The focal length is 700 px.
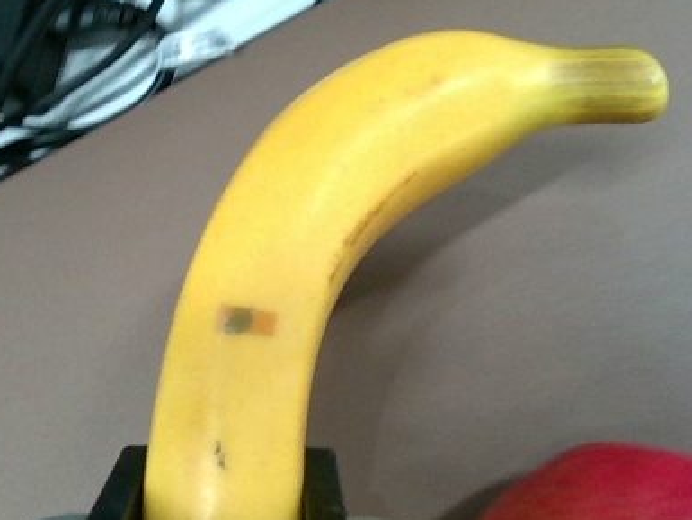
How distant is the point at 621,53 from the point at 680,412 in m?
0.113

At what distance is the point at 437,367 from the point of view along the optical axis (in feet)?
0.746

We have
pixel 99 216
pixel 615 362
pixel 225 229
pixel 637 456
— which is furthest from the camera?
pixel 99 216

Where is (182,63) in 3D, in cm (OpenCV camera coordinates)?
(-6.4, -7.7, 26.5)

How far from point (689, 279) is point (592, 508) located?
4.09 inches

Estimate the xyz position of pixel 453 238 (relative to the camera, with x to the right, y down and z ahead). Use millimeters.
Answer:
(35, -7, 239)

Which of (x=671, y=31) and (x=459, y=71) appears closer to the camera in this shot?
(x=459, y=71)

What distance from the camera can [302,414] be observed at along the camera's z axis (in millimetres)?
138

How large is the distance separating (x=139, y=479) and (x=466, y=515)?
4.39 inches

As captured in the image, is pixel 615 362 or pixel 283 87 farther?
pixel 283 87

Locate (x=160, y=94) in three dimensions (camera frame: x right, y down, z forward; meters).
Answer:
(-0.071, -0.063, 0.260)

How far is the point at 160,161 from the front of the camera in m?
0.252

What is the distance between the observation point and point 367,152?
146 mm

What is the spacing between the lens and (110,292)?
0.239m

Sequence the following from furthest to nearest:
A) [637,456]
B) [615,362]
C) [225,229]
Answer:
1. [615,362]
2. [637,456]
3. [225,229]

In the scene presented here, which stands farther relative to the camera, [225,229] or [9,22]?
[9,22]

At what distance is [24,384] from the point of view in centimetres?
23.1

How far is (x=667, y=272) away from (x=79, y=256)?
198mm

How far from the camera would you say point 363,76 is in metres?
0.154

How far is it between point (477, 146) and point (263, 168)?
0.159ft

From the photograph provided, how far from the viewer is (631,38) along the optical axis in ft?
0.843

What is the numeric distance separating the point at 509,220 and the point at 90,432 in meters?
0.157

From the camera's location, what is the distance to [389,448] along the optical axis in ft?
0.725
